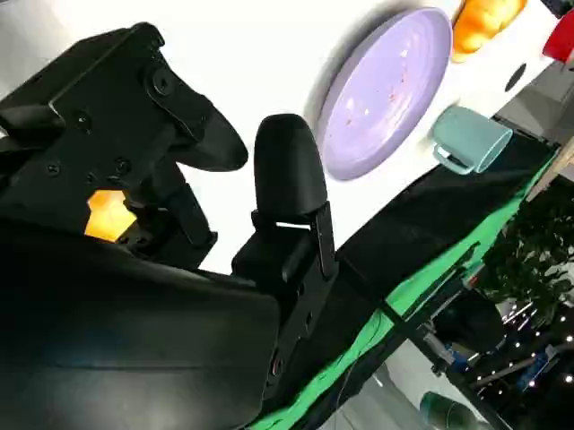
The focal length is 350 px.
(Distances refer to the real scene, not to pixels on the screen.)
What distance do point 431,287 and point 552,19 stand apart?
2.394ft

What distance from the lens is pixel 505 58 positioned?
56.2 cm

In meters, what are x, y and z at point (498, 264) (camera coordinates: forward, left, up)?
(3.333, -2.015, -0.445)

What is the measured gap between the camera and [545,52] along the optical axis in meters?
0.666

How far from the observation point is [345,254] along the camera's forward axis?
92.0 cm

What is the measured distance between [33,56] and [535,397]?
19.880 ft

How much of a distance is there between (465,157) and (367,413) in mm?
1360

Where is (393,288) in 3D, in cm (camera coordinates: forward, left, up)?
(86.4, -26.0, -17.4)

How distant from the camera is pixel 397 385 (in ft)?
5.057

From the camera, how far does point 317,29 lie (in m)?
0.270

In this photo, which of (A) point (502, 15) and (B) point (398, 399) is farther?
(B) point (398, 399)

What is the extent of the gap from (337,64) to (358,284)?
0.628m

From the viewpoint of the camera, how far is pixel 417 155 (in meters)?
0.580

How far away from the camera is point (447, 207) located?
94.0 centimetres

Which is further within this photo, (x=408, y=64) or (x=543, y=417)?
(x=543, y=417)

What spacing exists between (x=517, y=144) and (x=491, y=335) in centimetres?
277.6

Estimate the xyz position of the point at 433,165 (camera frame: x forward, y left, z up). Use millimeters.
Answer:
(664, -277, 101)

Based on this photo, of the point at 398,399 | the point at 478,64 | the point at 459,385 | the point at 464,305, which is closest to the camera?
the point at 478,64

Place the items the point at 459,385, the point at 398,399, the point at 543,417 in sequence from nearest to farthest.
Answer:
the point at 459,385 → the point at 398,399 → the point at 543,417

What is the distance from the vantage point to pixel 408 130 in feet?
1.450

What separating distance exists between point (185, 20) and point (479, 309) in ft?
11.733

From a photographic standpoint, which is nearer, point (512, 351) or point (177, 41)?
point (177, 41)

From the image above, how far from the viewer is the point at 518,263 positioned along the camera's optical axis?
318.9 cm
